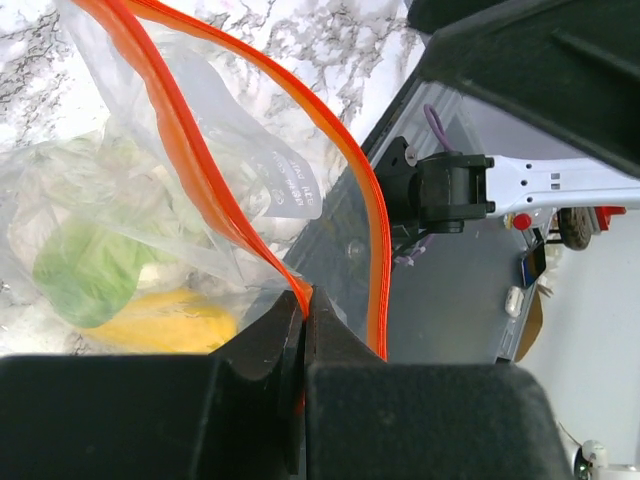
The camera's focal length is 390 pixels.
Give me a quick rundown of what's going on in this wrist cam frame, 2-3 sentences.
Black gripper fingers are at the edge of a clear plastic bag with an orange rim, which holds something pale green and something yellow. The bag is on a white and grey marble-patterned surface. To the right there's a white and black robot arm above a grey surface, with some small items and a pale wall or floor beyond.
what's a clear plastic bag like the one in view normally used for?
It's normally used for storing food or other small items and keeping them together.
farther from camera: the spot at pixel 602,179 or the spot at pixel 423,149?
spot at pixel 423,149
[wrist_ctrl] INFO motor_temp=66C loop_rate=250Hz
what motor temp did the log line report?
The log line reported a motor temp of 66C.
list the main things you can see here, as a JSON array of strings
["clear plastic bag with orange rim", "pale green item", "yellow item", "marble-patterned surface", "black gripper fingers", "white and black robot arm", "grey surface"]
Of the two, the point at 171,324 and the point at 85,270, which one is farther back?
point at 171,324
